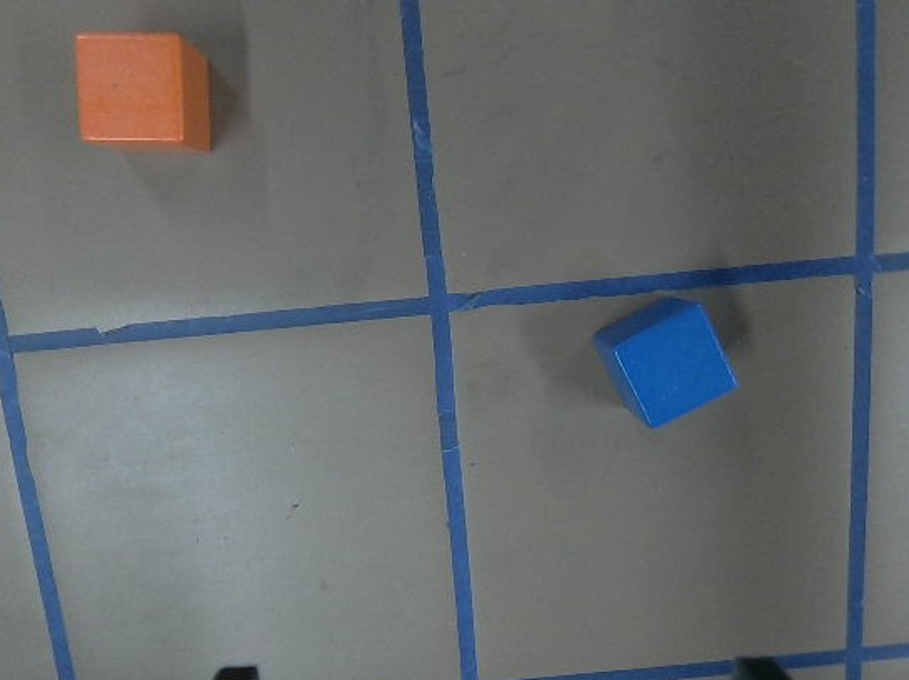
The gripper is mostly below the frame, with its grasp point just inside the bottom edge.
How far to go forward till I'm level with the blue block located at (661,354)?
0.233 meters

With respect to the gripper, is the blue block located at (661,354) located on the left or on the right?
right

